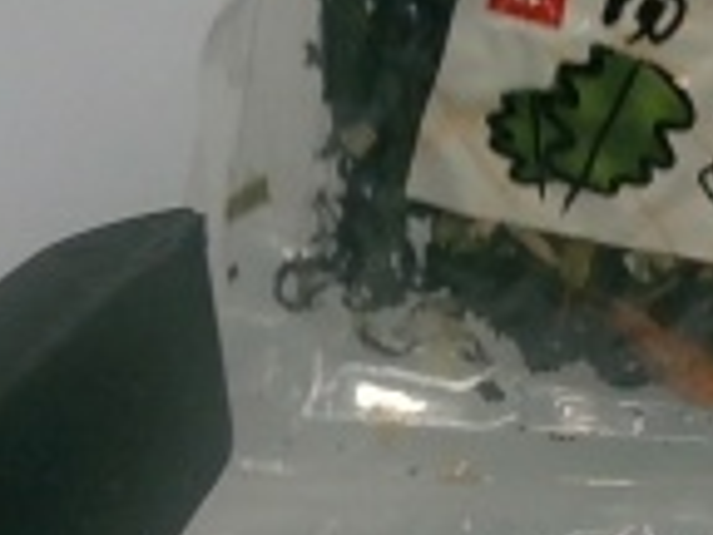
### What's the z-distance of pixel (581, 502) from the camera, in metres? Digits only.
0.219

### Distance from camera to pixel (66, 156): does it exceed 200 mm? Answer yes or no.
yes

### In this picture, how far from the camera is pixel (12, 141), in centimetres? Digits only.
31.1

